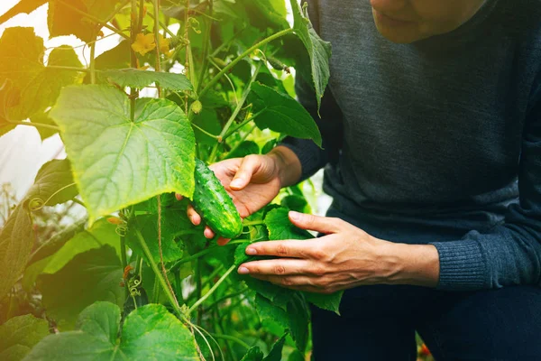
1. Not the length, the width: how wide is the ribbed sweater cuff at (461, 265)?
roughly 67 mm
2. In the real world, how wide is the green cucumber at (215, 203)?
Best guess: 39 mm.
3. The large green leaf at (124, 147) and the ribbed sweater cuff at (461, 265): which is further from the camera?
The ribbed sweater cuff is the more distant one.
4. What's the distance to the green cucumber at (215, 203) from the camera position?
Somewhere near 802 mm.
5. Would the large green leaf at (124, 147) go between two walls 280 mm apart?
yes
